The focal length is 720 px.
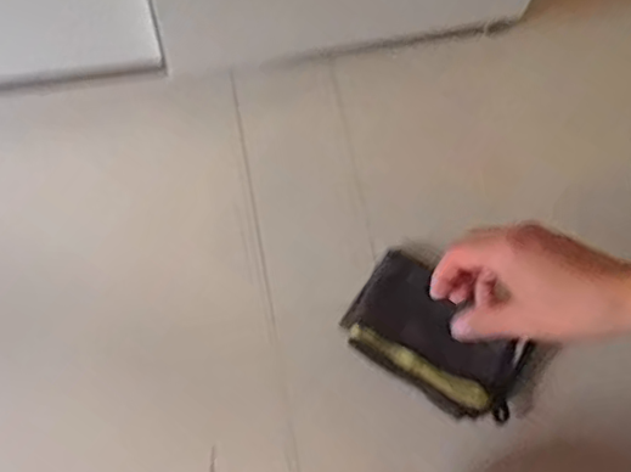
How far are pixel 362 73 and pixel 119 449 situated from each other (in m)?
0.418

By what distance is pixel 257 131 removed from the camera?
0.690 metres

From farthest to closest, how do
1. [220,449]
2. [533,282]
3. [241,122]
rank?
[241,122]
[220,449]
[533,282]

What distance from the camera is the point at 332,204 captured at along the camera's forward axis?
2.272ft

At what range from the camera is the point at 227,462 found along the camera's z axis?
0.608 m

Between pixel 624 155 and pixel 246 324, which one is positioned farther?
pixel 624 155

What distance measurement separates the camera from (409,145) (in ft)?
2.353

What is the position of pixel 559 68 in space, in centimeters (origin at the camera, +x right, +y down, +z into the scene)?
(24.7, -16.9, 73.1)

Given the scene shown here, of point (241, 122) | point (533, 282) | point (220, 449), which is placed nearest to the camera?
point (533, 282)

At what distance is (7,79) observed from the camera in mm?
635

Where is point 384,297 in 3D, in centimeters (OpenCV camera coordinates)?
(6.0, 5.3, 62.1)

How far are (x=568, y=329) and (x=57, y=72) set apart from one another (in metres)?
0.475

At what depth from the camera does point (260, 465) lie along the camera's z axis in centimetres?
61.1

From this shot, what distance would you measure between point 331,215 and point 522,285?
0.842 feet

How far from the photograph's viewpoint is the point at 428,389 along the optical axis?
2.005ft

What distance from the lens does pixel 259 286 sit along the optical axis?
64.9 centimetres

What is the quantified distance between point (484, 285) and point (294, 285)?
0.189 meters

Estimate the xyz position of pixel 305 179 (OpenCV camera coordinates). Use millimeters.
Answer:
(-9, -54, 693)

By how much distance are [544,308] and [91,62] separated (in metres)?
0.435

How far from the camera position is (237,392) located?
0.626 m

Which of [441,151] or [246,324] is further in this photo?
[441,151]

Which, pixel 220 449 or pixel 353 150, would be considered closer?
pixel 220 449

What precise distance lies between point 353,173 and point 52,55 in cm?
29.3
